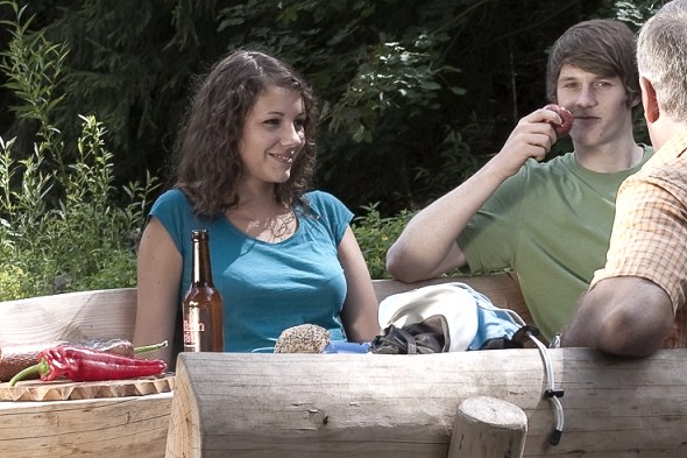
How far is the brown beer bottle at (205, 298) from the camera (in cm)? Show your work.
Edges: (203, 229), (202, 352)
Actual size ≈ 27.2 cm
Size in pixels = √((203 - 202)² + (352 - 229)²) = 123 px
Focal length ≈ 1790 px
Distance from the camera = focal length × actual size / size in pixels = 1790 × 27.2 / 123 = 395.8 cm
